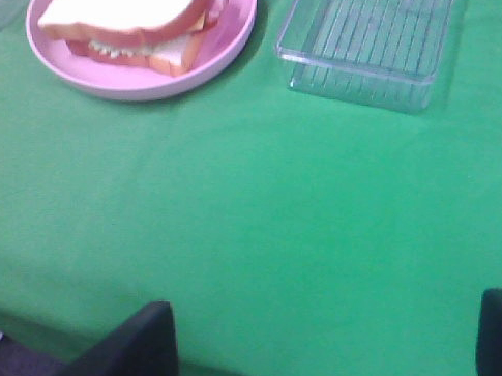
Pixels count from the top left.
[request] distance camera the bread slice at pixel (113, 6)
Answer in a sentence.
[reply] The bread slice at pixel (113, 6) sits 17.1 inches from the camera.
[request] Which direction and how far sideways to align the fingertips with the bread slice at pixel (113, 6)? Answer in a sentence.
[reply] To line the gripper up with the bread slice at pixel (113, 6), it needs to move 6.4 inches left.
